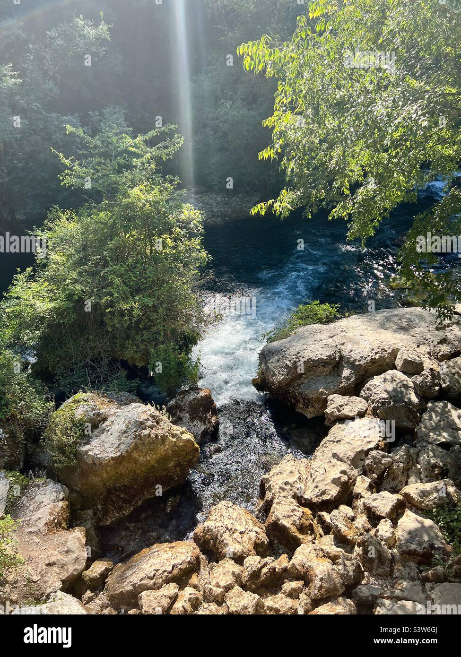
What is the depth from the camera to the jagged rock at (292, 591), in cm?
542.2
